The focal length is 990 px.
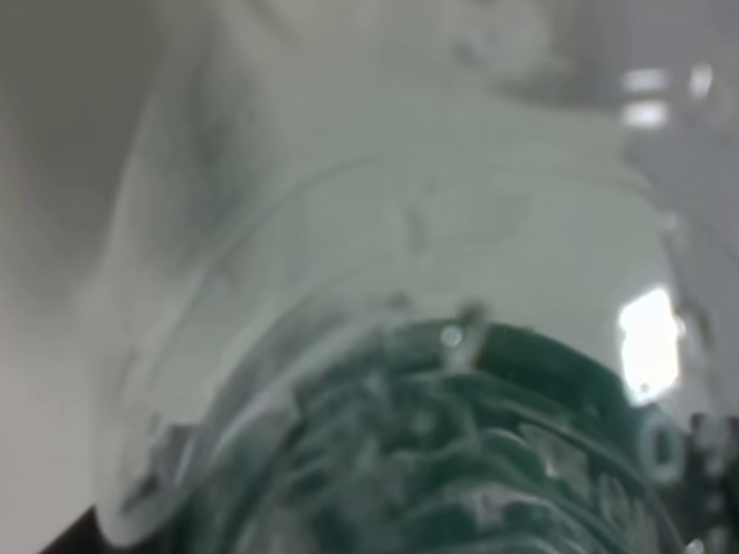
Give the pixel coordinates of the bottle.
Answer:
(478,409)

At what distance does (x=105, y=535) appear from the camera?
3.64 inches

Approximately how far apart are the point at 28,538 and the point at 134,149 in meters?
0.081

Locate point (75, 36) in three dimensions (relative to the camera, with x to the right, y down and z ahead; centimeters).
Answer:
(-5.7, -4.7, 20.0)

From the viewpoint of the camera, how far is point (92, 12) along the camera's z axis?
0.661ft

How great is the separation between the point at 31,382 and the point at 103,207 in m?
0.037

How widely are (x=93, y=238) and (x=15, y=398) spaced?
0.035 metres

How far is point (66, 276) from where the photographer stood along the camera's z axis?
20.4 cm

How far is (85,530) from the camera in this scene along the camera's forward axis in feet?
0.307

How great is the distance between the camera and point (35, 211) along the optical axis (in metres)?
0.199

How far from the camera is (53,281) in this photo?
0.664 ft

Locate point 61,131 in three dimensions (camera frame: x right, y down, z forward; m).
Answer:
(-0.060, -0.029, 0.200)

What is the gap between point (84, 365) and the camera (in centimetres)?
20.9

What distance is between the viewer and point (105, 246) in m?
0.209
